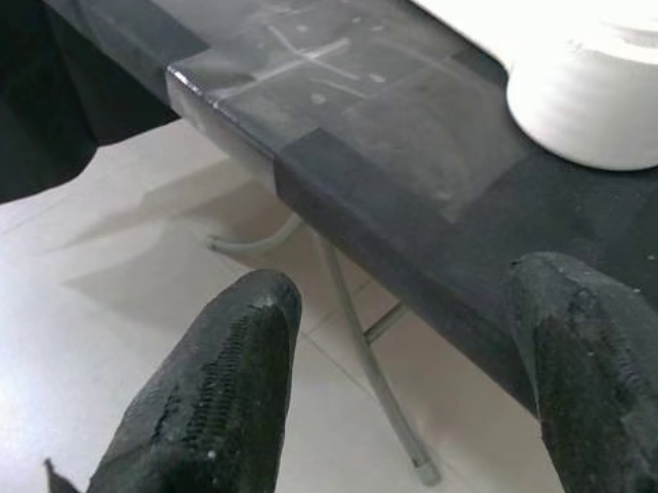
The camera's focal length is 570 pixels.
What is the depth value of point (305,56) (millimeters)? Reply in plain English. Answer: In this image, the depth of point (305,56) is roughly 240 mm.
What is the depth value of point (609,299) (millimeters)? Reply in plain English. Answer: In this image, the depth of point (609,299) is roughly 74 mm.
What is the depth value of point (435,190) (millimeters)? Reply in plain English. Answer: In this image, the depth of point (435,190) is roughly 194 mm.
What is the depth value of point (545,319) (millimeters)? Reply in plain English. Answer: In this image, the depth of point (545,319) is roughly 80 mm.
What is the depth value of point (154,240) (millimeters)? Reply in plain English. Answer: In this image, the depth of point (154,240) is roughly 1099 mm.
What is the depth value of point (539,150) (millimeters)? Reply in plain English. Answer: In this image, the depth of point (539,150) is roughly 204 mm.
